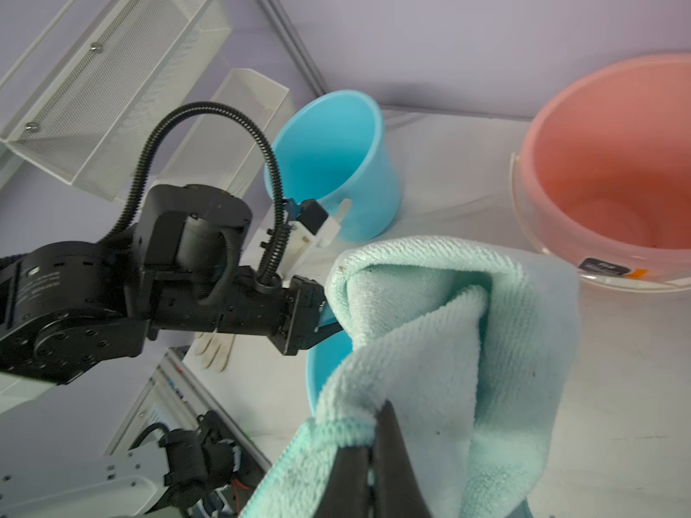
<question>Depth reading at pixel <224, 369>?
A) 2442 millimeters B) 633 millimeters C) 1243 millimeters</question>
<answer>B</answer>
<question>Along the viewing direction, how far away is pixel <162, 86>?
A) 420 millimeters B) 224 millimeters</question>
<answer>A</answer>
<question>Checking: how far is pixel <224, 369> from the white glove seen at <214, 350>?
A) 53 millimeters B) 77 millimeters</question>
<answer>A</answer>
